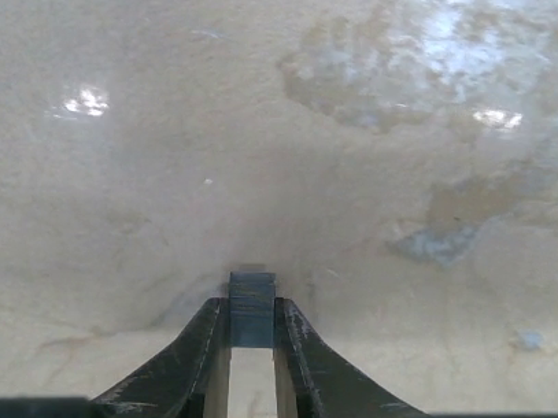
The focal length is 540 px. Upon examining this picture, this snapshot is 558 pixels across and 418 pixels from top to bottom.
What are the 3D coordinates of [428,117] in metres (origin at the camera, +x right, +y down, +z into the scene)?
(0.036, -0.022, 0.133)

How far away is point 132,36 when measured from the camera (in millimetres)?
123

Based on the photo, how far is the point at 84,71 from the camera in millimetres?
126

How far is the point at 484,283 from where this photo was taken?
0.155 meters

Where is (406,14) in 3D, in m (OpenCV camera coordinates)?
(0.028, -0.043, 0.123)

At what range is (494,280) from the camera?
0.508 feet

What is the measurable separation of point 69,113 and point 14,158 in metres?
0.020

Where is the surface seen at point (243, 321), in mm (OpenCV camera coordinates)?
(-10, 32, 152)

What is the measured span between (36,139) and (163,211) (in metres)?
0.036

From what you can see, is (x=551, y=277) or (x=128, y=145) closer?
(x=128, y=145)

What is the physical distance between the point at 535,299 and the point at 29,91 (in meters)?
0.148

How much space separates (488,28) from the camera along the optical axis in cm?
12.5

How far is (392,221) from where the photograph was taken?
146 mm

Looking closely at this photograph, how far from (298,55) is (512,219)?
72 mm

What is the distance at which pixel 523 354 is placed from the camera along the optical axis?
0.167m

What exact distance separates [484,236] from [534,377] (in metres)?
0.058

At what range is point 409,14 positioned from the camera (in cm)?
12.3

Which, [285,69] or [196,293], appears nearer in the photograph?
[285,69]

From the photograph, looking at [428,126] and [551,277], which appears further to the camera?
[551,277]

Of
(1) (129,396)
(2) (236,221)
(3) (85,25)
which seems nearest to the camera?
(1) (129,396)

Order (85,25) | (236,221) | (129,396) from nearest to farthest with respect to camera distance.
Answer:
1. (129,396)
2. (85,25)
3. (236,221)

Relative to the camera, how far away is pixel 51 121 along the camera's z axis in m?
0.131

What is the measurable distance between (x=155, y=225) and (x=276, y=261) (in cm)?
3.4
